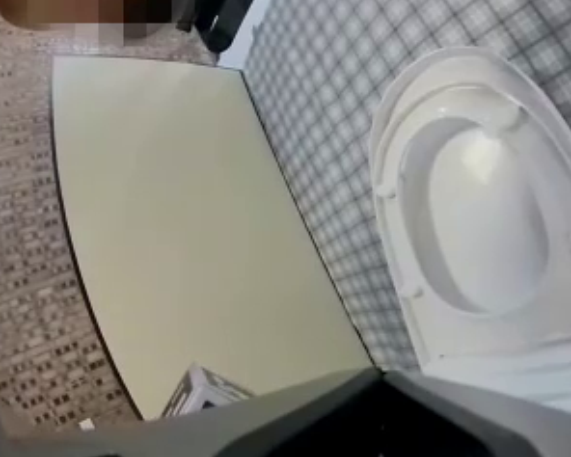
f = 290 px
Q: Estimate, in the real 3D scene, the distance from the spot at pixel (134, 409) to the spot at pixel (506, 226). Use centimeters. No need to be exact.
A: Around 101 centimeters.
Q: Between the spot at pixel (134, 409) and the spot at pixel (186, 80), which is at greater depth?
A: I think the spot at pixel (186, 80).
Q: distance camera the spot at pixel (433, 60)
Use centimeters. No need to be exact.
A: Maybe 41 centimeters.
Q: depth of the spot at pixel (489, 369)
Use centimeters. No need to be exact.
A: 35 centimeters or so.
